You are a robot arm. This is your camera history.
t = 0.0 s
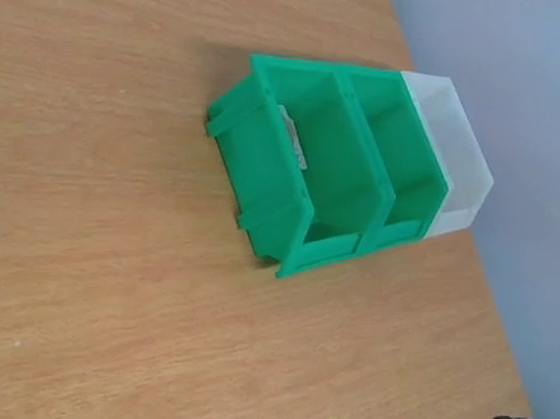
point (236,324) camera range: 48.2 centimeters
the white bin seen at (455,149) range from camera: 75.0 centimeters
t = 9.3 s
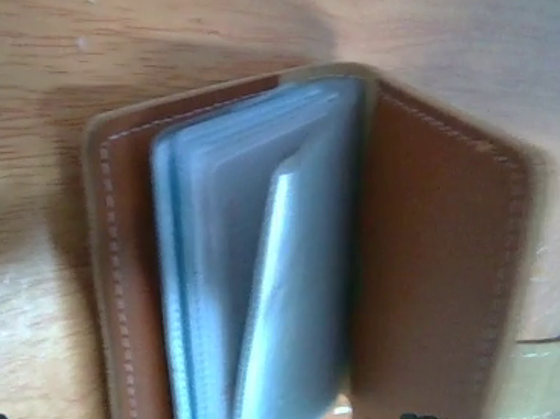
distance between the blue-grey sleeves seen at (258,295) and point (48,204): 4.2 centimeters
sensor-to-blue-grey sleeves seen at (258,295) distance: 11.4 centimeters
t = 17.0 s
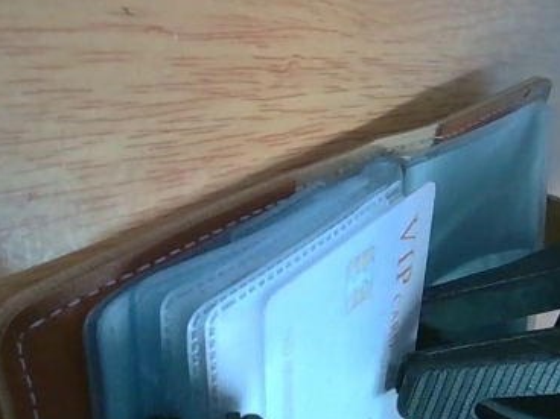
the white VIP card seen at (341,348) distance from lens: 11.4 centimeters
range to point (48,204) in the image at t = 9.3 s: 10.1 centimeters
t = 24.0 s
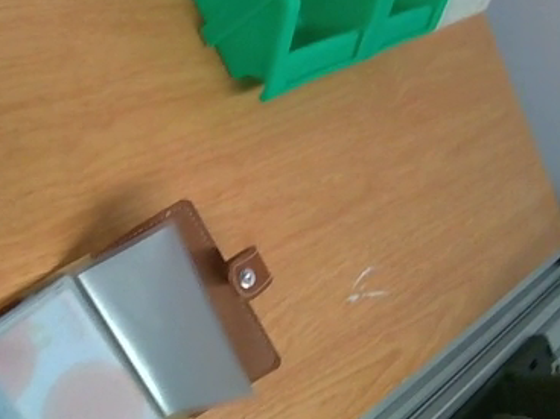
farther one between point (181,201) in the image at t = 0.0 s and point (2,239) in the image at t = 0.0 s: point (181,201) in the image at t = 0.0 s
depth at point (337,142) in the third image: 11.8 centimeters
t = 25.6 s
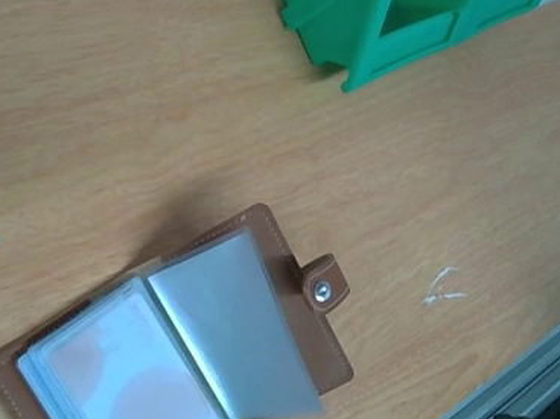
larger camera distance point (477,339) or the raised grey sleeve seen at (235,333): point (477,339)
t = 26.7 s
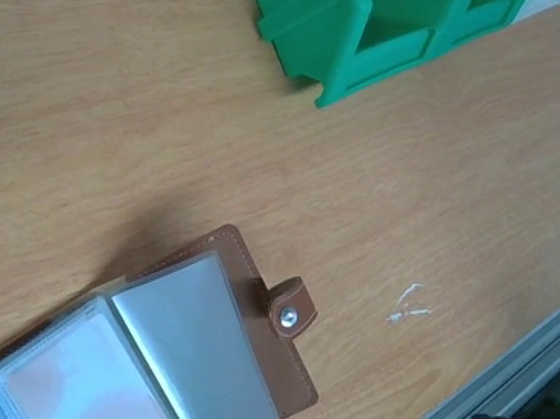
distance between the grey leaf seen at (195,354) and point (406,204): 22.7 centimeters
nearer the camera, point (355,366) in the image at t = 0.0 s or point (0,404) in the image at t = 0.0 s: point (0,404) in the image at t = 0.0 s
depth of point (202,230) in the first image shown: 49.3 centimeters
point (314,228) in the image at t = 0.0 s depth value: 60.3 centimeters
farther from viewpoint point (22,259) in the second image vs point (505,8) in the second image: point (505,8) in the second image
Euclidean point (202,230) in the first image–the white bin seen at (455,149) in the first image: 38.5 centimeters
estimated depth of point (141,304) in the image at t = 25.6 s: 27.6 centimeters
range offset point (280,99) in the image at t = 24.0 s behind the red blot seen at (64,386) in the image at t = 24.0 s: 17.8 centimeters
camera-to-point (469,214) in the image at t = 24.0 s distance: 57.9 centimeters
